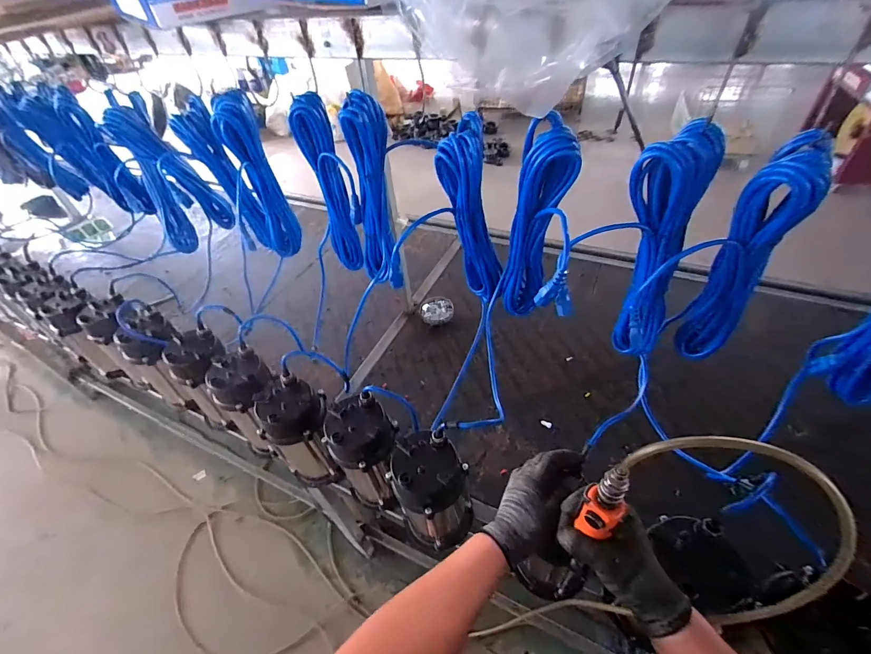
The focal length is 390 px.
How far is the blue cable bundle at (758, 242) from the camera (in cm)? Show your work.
Edges: (826, 131), (677, 349)
Physical size ≈ 37.2 cm
Apparent size = √((826 − 677)² + (349 − 131)²) = 264 px
Distance from the camera = focal length × physical size ÷ apparent size = 390 × 37.2 ÷ 264 = 55.0 cm
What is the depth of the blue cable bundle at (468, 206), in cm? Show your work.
Edges: (460, 117), (486, 302)
Physical size ≈ 32.5 cm
Apparent size = √((486 − 460)² + (302 − 117)²) = 187 px
Distance from the camera = focal length × physical size ÷ apparent size = 390 × 32.5 ÷ 187 = 67.8 cm
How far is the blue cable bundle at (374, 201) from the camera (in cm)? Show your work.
Edges: (357, 90), (392, 287)
Physical size ≈ 37.8 cm
Apparent size = √((392 − 357)² + (287 − 90)²) = 200 px
Distance from the camera = focal length × physical size ÷ apparent size = 390 × 37.8 ÷ 200 = 73.7 cm
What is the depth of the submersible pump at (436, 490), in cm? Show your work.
Edges: (424, 430), (438, 551)
Physical size ≈ 22.7 cm
Apparent size = √((438 − 424)² + (551 − 430)²) = 122 px
Distance from the camera = focal length × physical size ÷ apparent size = 390 × 22.7 ÷ 122 = 72.6 cm
